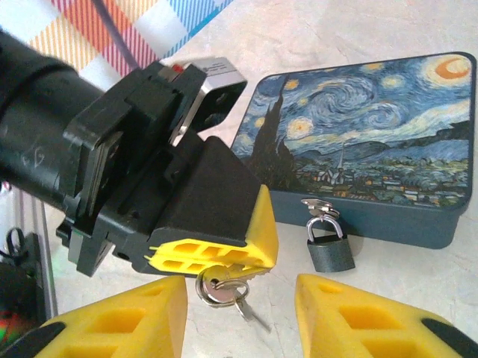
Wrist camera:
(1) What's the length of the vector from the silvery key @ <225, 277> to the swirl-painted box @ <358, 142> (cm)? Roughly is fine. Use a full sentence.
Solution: The direct distance between the silvery key @ <225, 277> and the swirl-painted box @ <358, 142> works out to 14 centimeters.
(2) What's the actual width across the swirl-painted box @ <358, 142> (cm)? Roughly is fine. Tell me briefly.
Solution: For the swirl-painted box @ <358, 142>, the width is 17 centimeters.
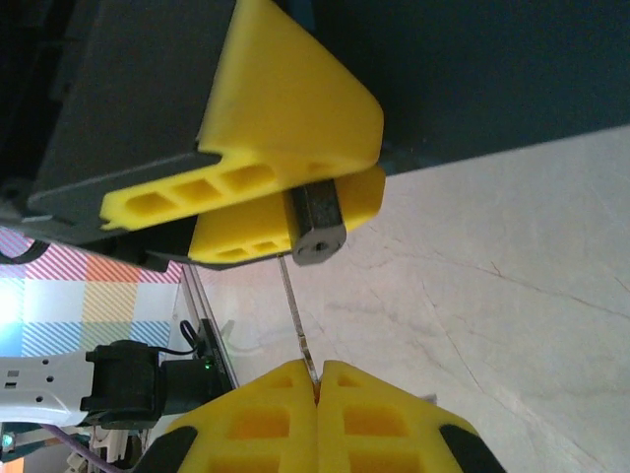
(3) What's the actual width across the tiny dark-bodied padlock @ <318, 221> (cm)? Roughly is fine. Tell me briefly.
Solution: For the tiny dark-bodied padlock @ <318, 221>, the width is 1 centimeter.
